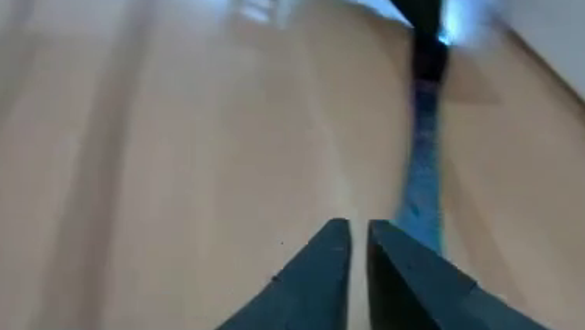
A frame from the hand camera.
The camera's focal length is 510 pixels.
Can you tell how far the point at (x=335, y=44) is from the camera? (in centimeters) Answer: Its depth is about 25.4cm.
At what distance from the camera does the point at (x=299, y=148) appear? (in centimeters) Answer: About 18.8cm from the camera.
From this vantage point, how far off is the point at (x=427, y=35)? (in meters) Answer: I'd estimate 0.259m.
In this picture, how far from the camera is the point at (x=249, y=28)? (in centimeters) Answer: Looks like 25.4cm.
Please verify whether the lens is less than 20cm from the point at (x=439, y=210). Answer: Yes
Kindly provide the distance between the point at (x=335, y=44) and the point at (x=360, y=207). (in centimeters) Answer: ~11.4cm
